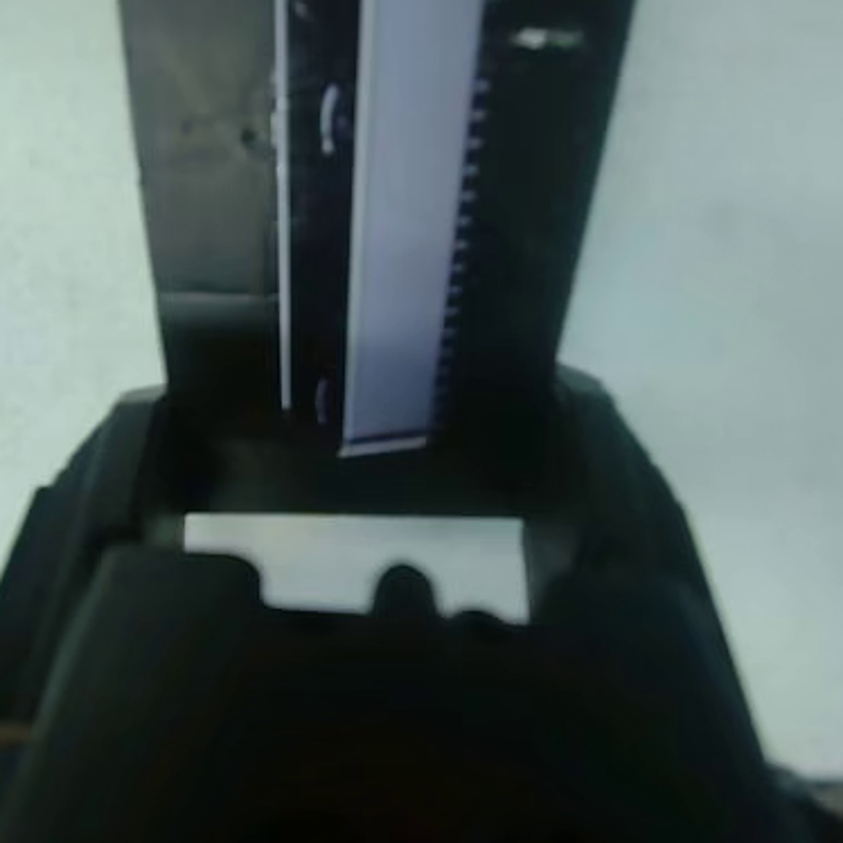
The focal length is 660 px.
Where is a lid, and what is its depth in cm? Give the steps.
Position in the image: (377, 145)
Edge pixels: (140, 174), (596, 174)
Size in the image = 596 - 140 = 456 px
Actual size ≈ 5.5 cm
Distance = focal length * actual size / size in the image = 660 * 5.5 / 456 = 8.0 cm
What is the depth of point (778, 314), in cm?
14.3
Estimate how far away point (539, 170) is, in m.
0.081
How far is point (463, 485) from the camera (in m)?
0.103
